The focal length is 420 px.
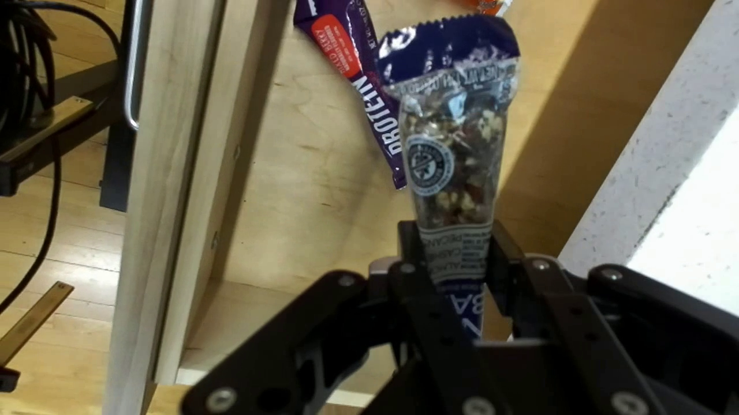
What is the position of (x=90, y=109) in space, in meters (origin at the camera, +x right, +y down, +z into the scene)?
(-0.257, -0.085, 0.384)

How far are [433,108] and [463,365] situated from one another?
0.243ft

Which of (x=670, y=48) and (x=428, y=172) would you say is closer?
(x=428, y=172)

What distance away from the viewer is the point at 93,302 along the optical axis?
114.9 centimetres

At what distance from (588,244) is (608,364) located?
13.4 centimetres

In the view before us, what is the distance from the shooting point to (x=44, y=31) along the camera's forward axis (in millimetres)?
352

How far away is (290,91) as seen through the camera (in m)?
0.276

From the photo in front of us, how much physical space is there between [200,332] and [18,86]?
248 millimetres

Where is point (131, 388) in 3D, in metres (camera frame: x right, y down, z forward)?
(-0.132, 0.102, 0.231)

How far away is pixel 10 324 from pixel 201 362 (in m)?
1.270

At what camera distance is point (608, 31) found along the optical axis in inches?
11.21

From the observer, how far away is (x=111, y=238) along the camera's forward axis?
107.0 centimetres

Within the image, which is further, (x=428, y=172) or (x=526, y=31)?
(x=526, y=31)

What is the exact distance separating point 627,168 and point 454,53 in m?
0.117

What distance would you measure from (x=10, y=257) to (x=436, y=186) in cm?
132.4

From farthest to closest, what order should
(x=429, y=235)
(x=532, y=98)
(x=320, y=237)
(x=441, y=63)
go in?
(x=320, y=237), (x=532, y=98), (x=429, y=235), (x=441, y=63)

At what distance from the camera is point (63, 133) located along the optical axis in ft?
1.355

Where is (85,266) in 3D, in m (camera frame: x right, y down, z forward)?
(-0.750, 0.167, 1.098)

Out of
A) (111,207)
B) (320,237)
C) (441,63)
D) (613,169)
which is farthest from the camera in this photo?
(111,207)

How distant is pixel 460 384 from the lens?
0.073 metres

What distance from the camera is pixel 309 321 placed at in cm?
10.2

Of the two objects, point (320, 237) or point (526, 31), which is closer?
point (526, 31)

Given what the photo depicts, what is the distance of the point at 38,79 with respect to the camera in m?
0.378
